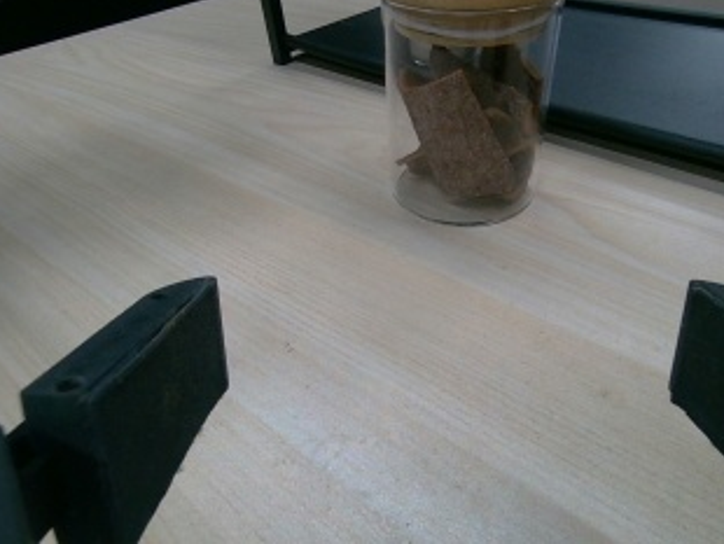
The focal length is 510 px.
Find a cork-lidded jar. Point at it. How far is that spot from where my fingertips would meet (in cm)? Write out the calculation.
Where the fingertips would meet: pixel (438, 293), depth ≈ 11.2 cm
Cork-lidded jar: pixel (470, 31), depth ≈ 16.2 cm
Ahead = object depth - fingertip depth = 16.2 - 11.2 = 5.0 cm
Right of the fingertips ≈ 1.4 cm
Down from the fingertips ≈ -8.1 cm
Straight-line distance = √(ahead² + right² + down²) = √(5.0² + 1.4² + (-8.1)²) = 9.6 cm
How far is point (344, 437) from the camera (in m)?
0.139
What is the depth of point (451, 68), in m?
0.172
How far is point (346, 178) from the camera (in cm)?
24.1
